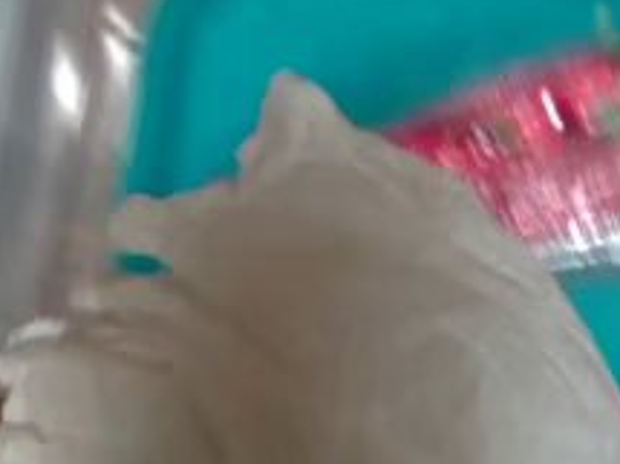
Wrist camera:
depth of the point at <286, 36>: 0.29 m
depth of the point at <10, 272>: 0.29 m
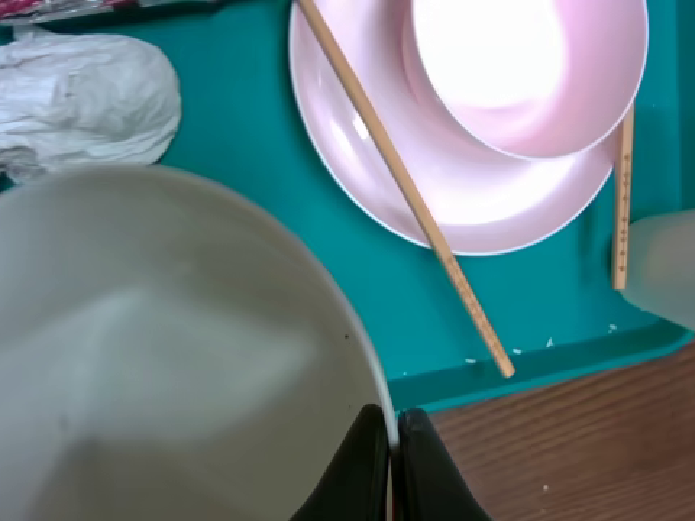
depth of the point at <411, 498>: 0.06 m
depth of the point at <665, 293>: 0.23 m
